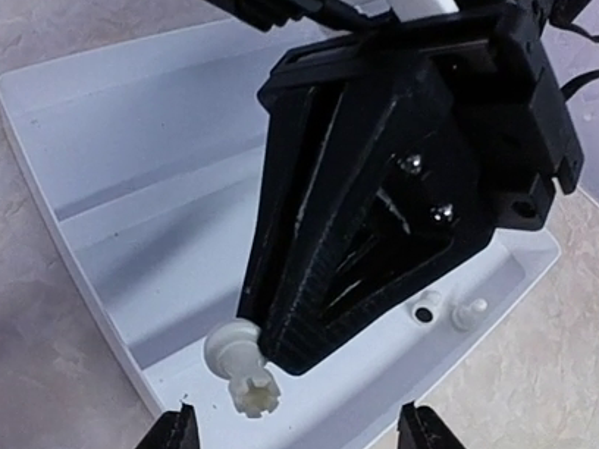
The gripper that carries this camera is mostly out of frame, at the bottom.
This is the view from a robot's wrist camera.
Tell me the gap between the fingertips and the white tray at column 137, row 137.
0.248 meters
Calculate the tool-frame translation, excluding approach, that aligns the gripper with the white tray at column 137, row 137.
0.095 meters to the left, then 0.028 meters down
